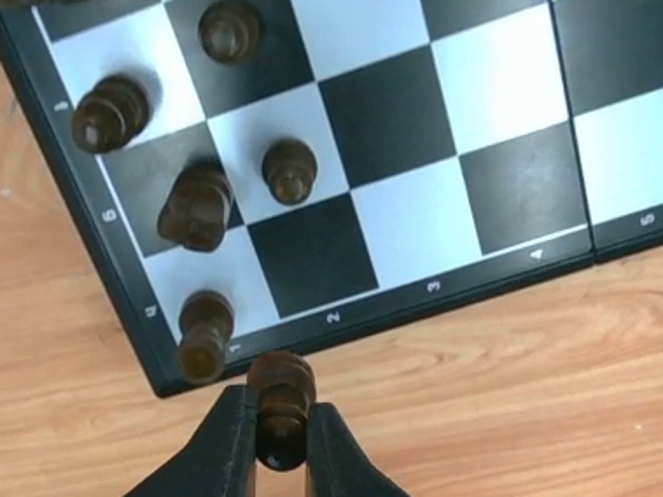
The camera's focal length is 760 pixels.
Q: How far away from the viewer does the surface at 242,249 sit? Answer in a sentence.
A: Seen from the camera, the surface at 242,249 lies at a depth of 8.7 inches.
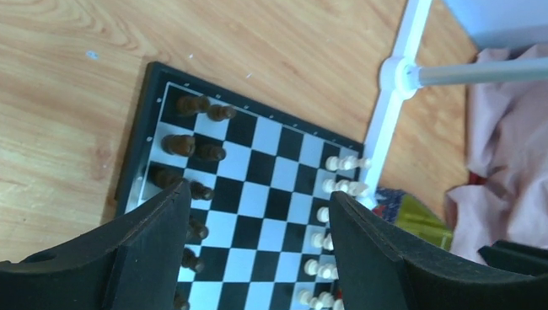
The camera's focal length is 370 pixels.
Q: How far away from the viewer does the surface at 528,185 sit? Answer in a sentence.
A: Seen from the camera, the surface at 528,185 lies at a depth of 24.4 inches.
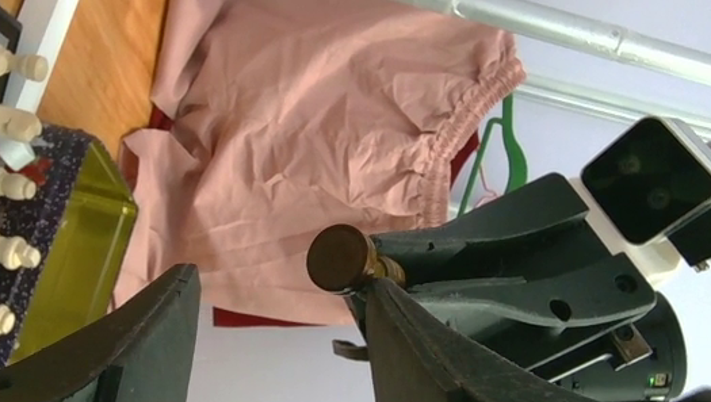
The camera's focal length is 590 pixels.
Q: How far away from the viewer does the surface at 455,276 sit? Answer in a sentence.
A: Seen from the camera, the surface at 455,276 lies at a depth of 8.2 inches.
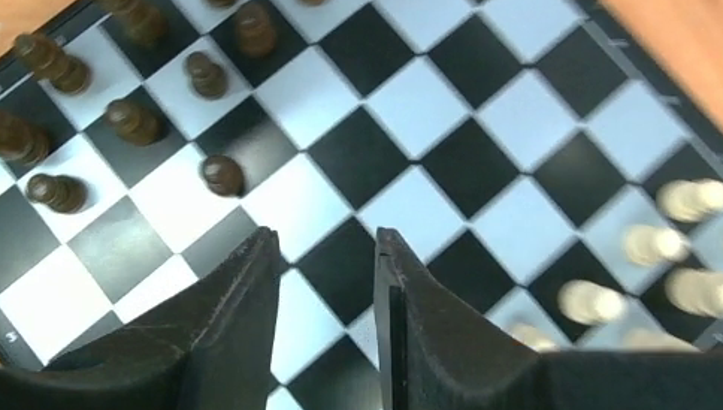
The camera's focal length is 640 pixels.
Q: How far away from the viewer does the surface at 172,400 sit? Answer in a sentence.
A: Seen from the camera, the surface at 172,400 lies at a depth of 2.6 inches.
